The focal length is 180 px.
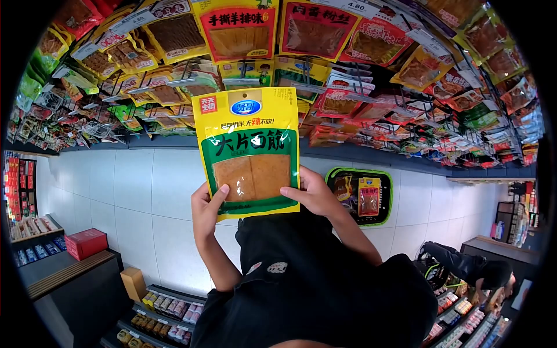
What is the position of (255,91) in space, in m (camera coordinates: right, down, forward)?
(-0.037, -0.154, 0.289)

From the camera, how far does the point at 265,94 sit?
11.57 inches

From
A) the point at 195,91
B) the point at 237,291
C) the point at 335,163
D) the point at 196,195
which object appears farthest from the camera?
the point at 335,163

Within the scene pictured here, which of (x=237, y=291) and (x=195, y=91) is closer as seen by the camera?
(x=237, y=291)

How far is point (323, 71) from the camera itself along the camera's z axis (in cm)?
50.4

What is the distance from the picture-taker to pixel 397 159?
1362mm

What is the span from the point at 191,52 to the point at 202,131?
0.331 metres

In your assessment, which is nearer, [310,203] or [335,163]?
[310,203]

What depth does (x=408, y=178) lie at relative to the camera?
1512mm

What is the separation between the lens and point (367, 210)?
110.9cm

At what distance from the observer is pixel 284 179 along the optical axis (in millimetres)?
356

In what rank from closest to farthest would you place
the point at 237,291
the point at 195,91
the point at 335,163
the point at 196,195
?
1. the point at 237,291
2. the point at 196,195
3. the point at 195,91
4. the point at 335,163

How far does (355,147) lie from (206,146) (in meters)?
1.252

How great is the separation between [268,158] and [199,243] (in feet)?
0.731

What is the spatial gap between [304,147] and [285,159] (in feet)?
3.474

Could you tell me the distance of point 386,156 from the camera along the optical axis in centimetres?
133.6

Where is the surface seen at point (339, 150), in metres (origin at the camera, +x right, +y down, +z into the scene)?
(0.491, -0.217, 1.336)

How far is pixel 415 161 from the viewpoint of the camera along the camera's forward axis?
136.7cm

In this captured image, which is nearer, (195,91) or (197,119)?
(197,119)

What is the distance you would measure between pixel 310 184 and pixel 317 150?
1.091m

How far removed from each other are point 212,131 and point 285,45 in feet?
1.068

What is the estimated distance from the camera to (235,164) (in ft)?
1.087

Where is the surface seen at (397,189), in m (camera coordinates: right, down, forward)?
(1.216, 0.111, 1.496)
